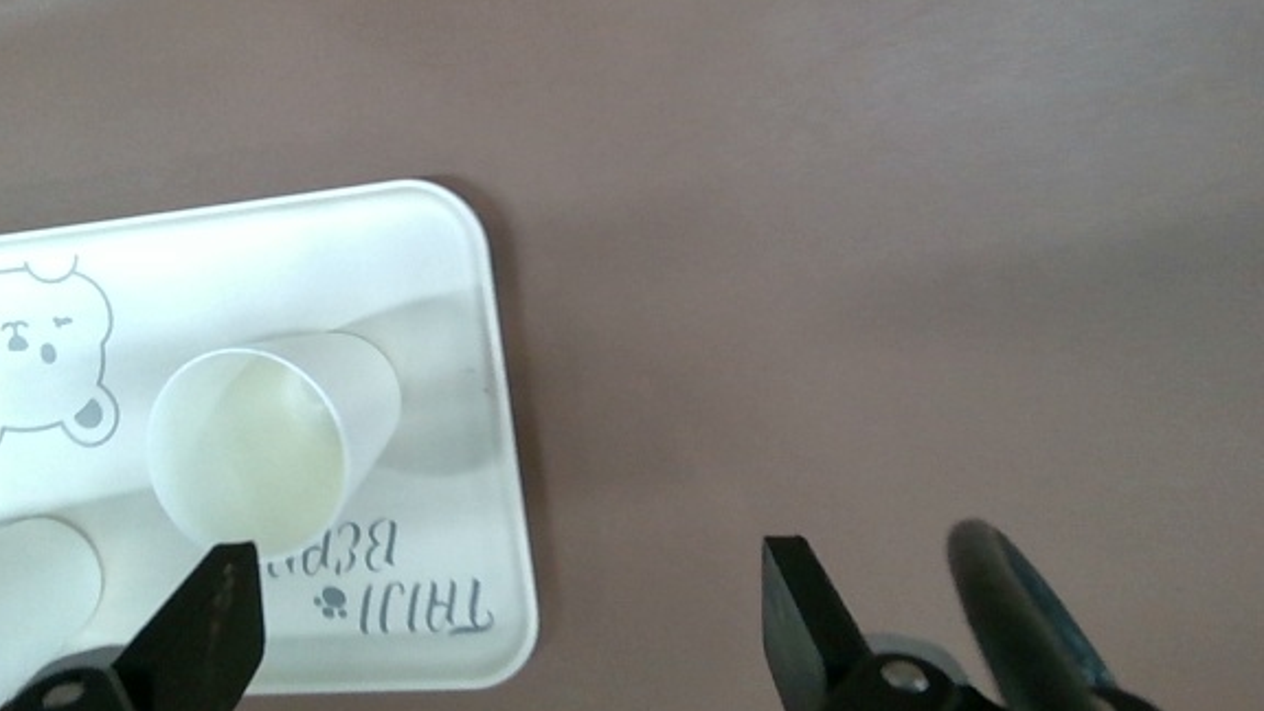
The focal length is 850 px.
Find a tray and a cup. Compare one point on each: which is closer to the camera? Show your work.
Tray: at (23, 350), depth ≈ 39.8 cm
Cup: at (266, 431), depth ≈ 36.0 cm
Depths: 36.0 < 39.8
Closer: cup
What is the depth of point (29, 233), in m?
0.39
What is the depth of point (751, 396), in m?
0.35
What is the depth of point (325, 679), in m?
0.39
